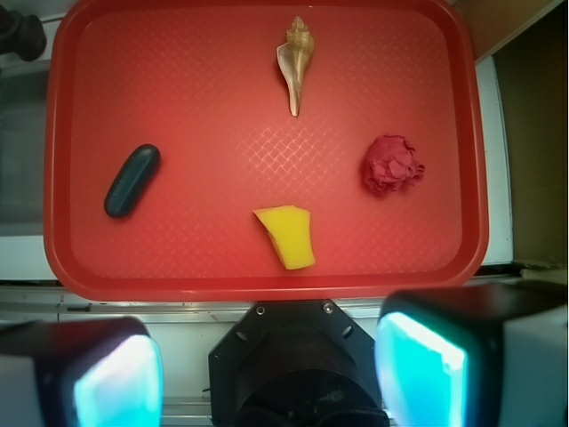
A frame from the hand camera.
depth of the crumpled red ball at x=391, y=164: 25.0 cm
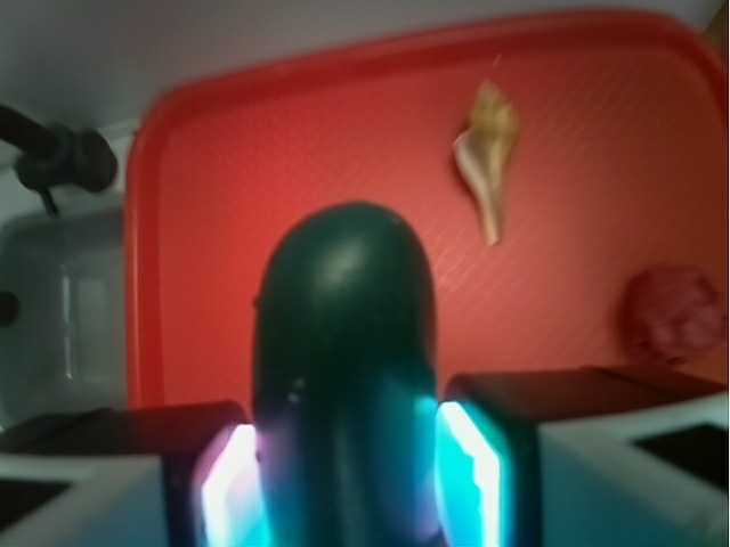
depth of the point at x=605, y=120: 22.2 cm
